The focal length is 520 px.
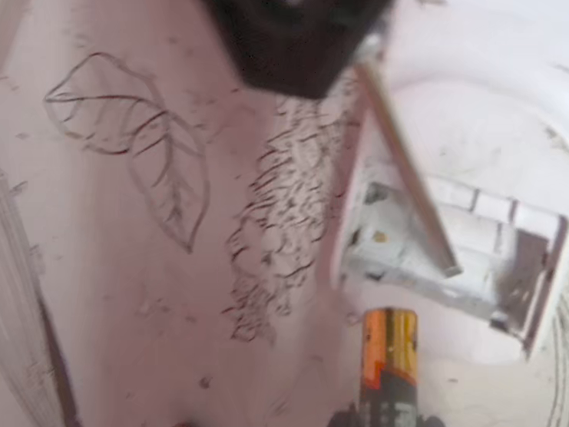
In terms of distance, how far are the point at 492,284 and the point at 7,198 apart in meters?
0.161

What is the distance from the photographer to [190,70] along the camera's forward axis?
0.159 metres

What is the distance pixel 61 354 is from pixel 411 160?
0.142 meters

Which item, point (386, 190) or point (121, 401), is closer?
point (386, 190)

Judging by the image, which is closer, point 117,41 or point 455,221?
point 455,221

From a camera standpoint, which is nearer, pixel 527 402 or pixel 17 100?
pixel 527 402

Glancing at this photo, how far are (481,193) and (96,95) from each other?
122 mm

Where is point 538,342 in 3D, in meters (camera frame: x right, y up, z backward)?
(0.060, -0.028, -0.116)

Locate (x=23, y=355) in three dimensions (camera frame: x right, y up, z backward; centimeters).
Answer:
(-8.7, -4.4, -20.8)

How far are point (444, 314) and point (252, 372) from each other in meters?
0.069

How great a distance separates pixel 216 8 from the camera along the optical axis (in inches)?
2.93

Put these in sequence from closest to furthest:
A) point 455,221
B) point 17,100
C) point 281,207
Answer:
point 455,221 < point 281,207 < point 17,100

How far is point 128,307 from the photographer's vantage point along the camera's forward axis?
0.186m

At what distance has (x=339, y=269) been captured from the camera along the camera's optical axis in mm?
143

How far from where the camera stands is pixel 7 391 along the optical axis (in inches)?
8.46

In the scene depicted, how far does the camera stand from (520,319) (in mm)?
122

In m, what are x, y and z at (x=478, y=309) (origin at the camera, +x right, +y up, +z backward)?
(0.050, -0.023, -0.128)

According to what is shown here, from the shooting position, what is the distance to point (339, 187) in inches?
5.81

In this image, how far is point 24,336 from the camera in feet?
0.677

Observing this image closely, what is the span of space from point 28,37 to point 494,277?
0.160 meters

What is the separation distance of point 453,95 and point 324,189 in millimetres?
48

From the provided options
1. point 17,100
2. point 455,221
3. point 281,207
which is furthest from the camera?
point 17,100

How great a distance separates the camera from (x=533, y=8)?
106 millimetres
